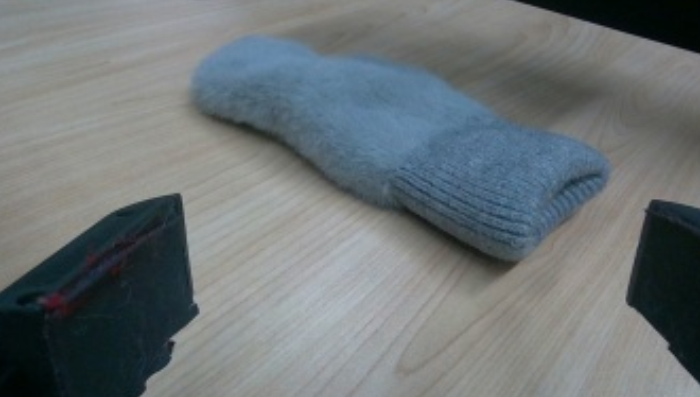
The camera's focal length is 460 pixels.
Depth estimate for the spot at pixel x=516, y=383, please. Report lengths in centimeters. 14.5
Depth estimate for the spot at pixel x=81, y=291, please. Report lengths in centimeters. 6.2
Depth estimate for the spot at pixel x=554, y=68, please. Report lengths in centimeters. 35.5
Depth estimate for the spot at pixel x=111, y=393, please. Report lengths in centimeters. 6.9
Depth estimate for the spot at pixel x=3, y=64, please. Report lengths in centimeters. 30.6
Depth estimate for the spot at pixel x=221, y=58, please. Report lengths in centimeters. 26.3
